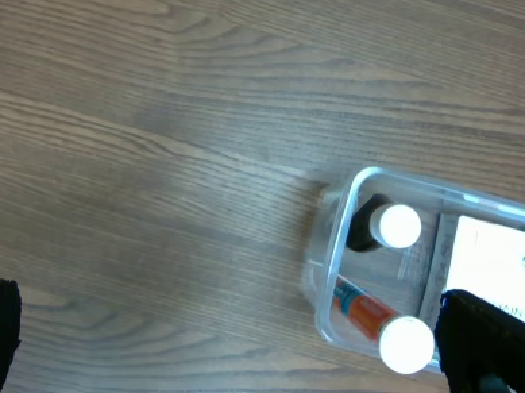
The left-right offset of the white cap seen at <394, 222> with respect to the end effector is 114mm right.
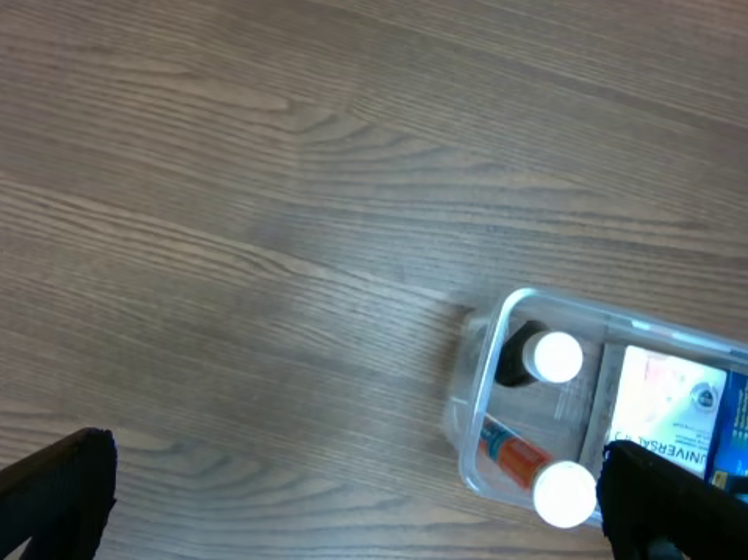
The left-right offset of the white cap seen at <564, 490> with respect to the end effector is 109mm right.
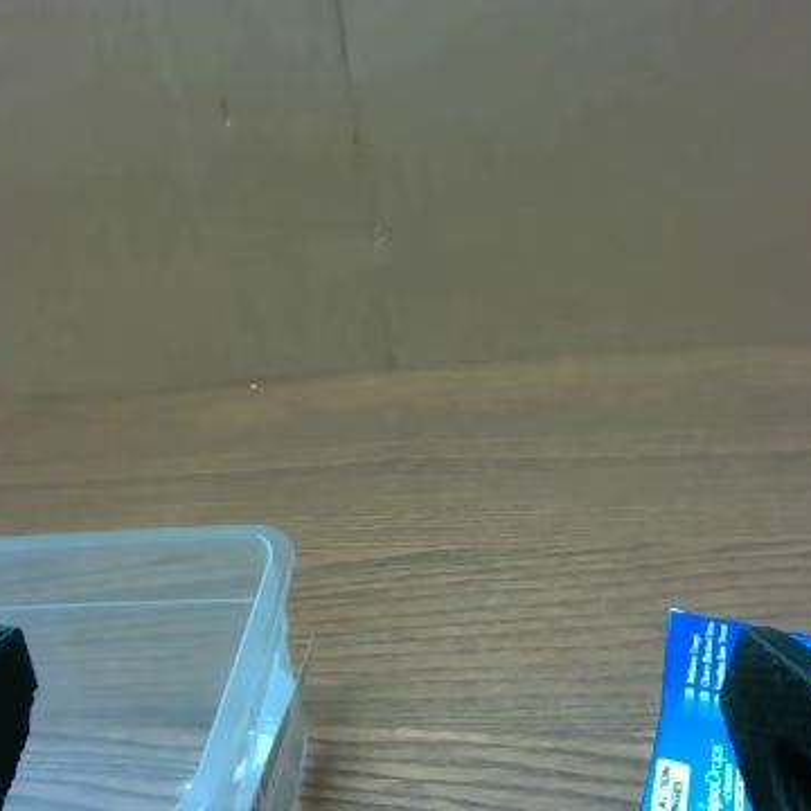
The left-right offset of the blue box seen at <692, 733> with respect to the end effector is 112mm right.
